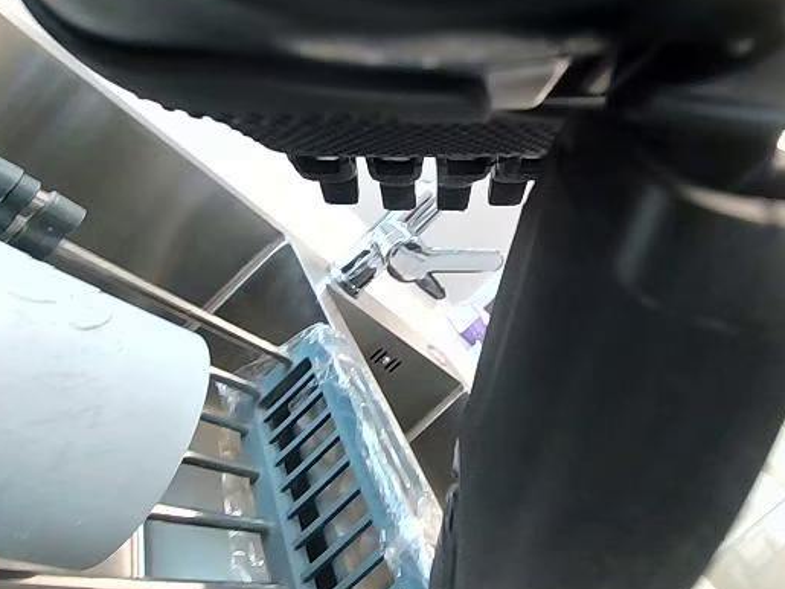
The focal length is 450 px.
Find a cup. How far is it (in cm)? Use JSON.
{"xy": [32, 379], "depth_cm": 11.0}
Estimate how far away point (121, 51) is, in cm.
4.8
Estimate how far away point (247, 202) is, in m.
0.421
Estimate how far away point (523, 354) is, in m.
0.058
